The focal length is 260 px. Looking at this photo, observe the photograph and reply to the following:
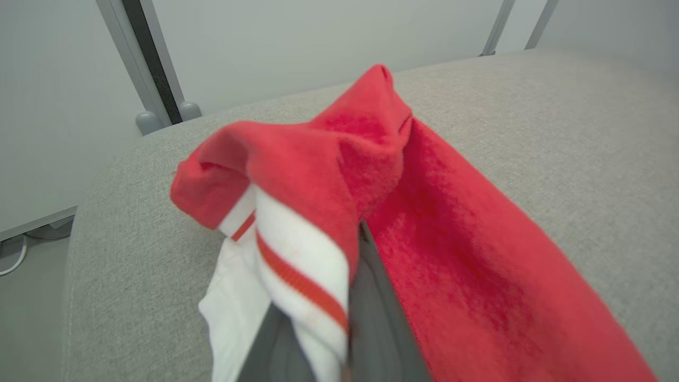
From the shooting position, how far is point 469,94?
1.060 ft

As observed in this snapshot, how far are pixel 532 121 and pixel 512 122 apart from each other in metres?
0.026

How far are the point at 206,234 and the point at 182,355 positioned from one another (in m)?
0.071

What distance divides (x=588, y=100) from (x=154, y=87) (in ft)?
2.330

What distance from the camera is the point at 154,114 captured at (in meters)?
0.504

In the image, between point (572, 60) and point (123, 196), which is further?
point (572, 60)

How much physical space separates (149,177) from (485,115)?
339 millimetres

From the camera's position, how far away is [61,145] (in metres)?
0.446

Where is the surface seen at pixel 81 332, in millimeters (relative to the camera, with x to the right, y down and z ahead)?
(-148, 83, 142)

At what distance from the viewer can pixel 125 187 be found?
0.212 m

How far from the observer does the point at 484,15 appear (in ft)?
2.734

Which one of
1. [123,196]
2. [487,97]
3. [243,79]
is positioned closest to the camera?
[123,196]

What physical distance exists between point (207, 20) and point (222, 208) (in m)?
0.490

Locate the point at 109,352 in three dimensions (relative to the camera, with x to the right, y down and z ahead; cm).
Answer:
(-12.1, 8.6, 13.1)

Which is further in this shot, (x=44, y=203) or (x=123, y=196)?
(x=44, y=203)

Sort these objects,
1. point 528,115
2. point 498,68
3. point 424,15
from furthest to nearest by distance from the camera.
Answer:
point 424,15, point 498,68, point 528,115

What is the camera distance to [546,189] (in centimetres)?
20.5

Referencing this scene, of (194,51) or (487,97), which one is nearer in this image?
(487,97)

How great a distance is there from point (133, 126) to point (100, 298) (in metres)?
0.471

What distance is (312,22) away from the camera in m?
0.558

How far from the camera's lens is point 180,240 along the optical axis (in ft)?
0.559

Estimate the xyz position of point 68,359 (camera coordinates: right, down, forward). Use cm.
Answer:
(-15.1, 9.6, 13.6)

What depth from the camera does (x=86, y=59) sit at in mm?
397
